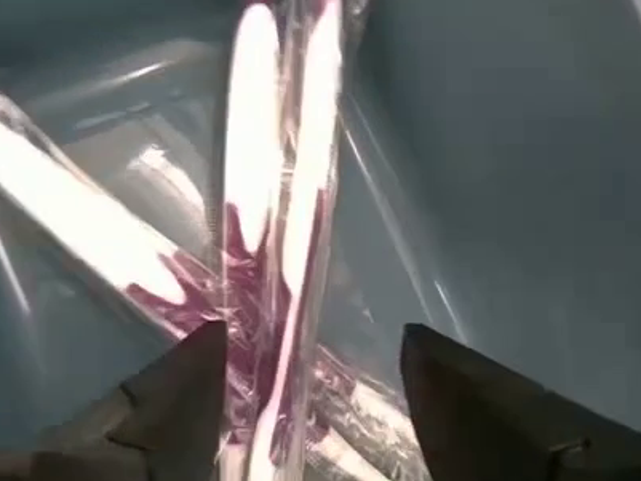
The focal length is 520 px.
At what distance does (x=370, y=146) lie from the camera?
6.26 inches

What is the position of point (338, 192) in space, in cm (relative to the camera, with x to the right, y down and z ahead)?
(0.5, -1.3, 14.8)

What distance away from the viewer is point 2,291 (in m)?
0.12

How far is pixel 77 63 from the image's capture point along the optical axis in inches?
5.21

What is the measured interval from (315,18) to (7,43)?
7.5cm

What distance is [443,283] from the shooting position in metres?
0.16

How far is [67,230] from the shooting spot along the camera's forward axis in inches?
4.44

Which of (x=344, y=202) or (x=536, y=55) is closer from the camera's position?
(x=536, y=55)

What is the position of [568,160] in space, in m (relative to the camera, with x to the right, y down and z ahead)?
(0.059, -0.019, 0.131)

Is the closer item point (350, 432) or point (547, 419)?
point (547, 419)

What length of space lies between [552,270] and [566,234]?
0.040 feet

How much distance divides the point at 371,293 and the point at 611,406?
70 mm

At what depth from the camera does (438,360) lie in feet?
0.29

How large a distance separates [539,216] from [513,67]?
39 millimetres

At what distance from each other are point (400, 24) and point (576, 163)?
5.9cm

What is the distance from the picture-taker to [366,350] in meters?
0.15

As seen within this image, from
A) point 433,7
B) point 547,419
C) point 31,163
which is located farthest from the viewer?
point 433,7

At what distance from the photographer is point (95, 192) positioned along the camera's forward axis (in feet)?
0.40

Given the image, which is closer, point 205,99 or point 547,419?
point 547,419

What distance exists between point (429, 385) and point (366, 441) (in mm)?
58

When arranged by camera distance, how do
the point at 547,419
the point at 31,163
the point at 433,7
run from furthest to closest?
1. the point at 433,7
2. the point at 31,163
3. the point at 547,419

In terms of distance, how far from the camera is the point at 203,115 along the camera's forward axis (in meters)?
0.14

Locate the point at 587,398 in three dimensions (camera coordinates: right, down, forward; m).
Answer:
(0.074, 0.044, 0.151)
